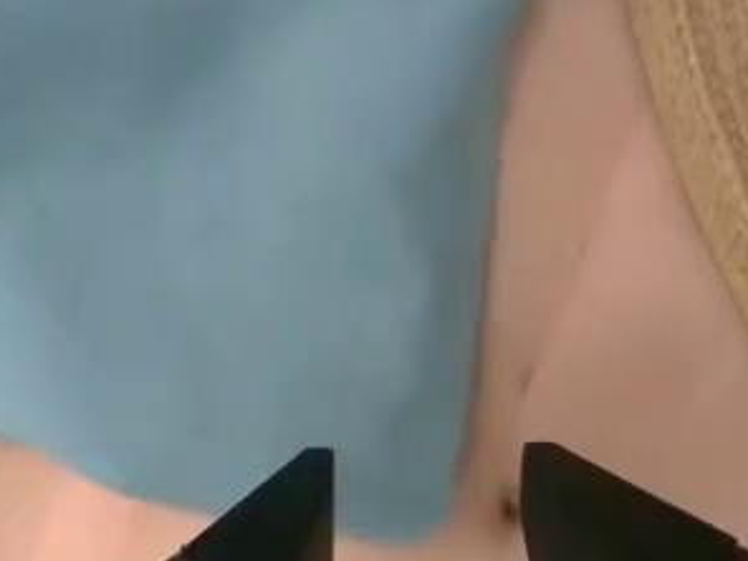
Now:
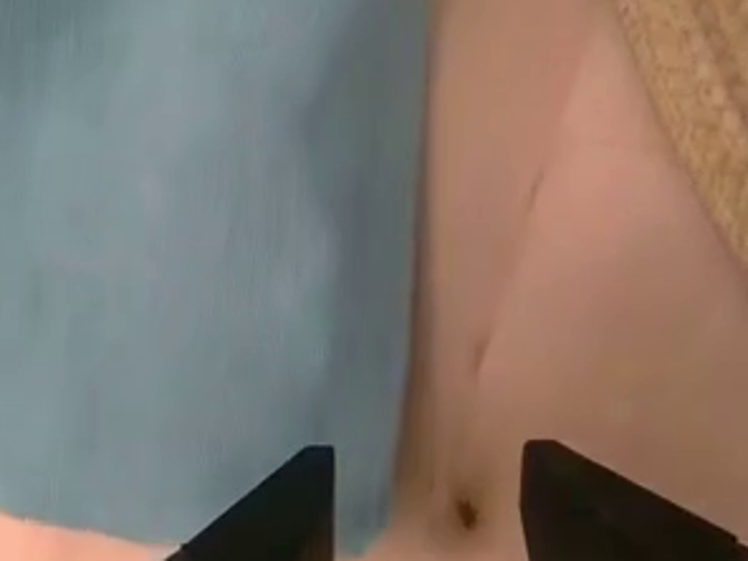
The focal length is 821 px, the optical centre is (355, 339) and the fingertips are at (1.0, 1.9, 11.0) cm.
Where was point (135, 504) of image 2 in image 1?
[219, 485]
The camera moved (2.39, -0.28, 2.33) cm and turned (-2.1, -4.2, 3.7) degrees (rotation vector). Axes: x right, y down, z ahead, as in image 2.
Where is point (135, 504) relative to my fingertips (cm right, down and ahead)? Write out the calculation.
Same point in image 1: (219, 485)
Lens distortion: small
With the camera's turn undone = (219, 485) rotated by (2.1, 4.2, -3.7) degrees = (289, 459)
Shift in x = 289 − 135 = 154 px
Pixels from centre = 289 − 355 = -66 px
Depth = (focal length × move right − pixels from centre × move ahead) ÷ shift = (821 × 2.39 − (-66) × 2.33) ÷ 154 = (1962.19 − (-153.78)) ÷ 154 = 2115.97 ÷ 154 = 13.7 cm
Right of the camera = (x − centre x) × depth ÷ focal length = (135 − 355) × 13.7 ÷ 821 = -3.7 cm
Down from the camera = (y − centre y) × depth ÷ focal length = (504 − 339) × 13.7 ÷ 821 = 2.8 cm
Offset = (right, down, depth) − fingertips = (-3.7, 2.8, 13.7) − (1.0, 1.9, 11.0) = (-4.7, 0.9, 2.7) cm
Between the fingers? no
